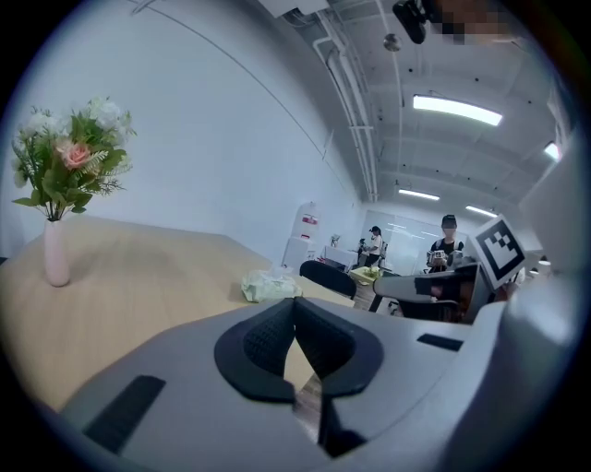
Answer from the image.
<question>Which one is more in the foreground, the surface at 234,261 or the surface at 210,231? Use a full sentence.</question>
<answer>The nearer to the camera, of the surface at 234,261 and the surface at 210,231, is the surface at 234,261.</answer>
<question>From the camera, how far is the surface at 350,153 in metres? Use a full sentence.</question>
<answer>The camera is separated from the surface at 350,153 by 2.81 m.</answer>
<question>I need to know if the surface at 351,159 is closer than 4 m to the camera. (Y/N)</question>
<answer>Y.</answer>
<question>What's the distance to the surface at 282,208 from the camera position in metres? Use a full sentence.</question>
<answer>Along the camera's viewing axis, the surface at 282,208 is 1.50 m out.</answer>
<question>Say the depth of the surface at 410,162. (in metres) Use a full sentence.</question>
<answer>The surface at 410,162 is at a depth of 3.01 m.</answer>
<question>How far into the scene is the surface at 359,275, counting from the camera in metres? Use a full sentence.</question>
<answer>The depth of the surface at 359,275 is 1.10 m.</answer>
